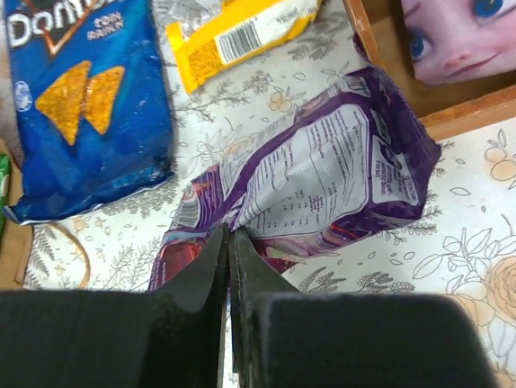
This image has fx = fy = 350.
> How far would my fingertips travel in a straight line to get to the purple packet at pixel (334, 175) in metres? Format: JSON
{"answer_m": 0.052}
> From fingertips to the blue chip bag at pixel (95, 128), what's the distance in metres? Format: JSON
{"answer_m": 0.214}
